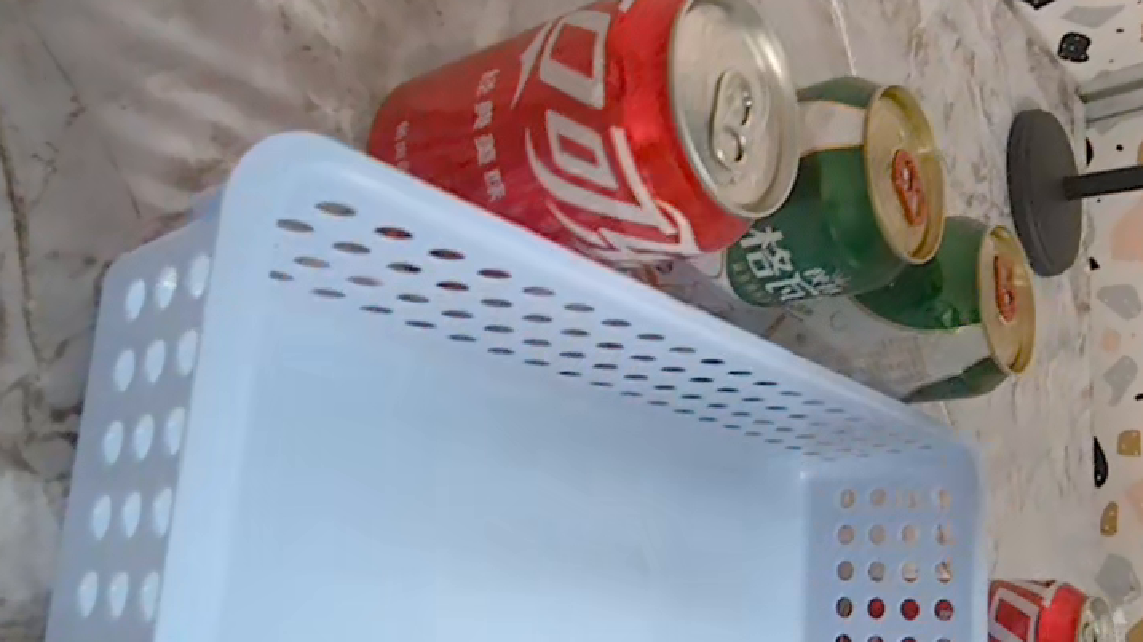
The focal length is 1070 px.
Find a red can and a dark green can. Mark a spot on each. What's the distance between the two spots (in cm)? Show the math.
Red can: pixel (609, 130), depth ≈ 24.8 cm
Dark green can: pixel (854, 222), depth ≈ 32.1 cm
Gap in the image plane ≈ 6.6 cm
Depth gap = 32.1 - 24.8 = 7.3 cm
Distance = √(gap in the image plane² + depth gap²) = √(6.6² + 7.3²) = 9.8 cm
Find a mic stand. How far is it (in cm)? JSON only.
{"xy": [1046, 176], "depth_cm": 74.0}
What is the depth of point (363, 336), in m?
0.299
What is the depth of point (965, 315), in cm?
37.8
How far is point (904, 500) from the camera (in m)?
0.449
